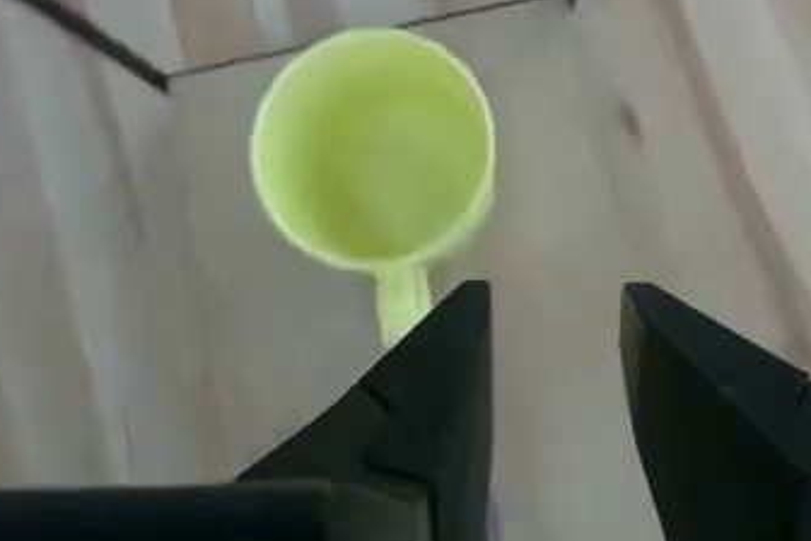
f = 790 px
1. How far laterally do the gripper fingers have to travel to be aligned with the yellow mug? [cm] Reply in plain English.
Looks like 6.5 cm to the left.
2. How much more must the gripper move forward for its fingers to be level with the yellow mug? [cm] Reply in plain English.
22.0 cm.
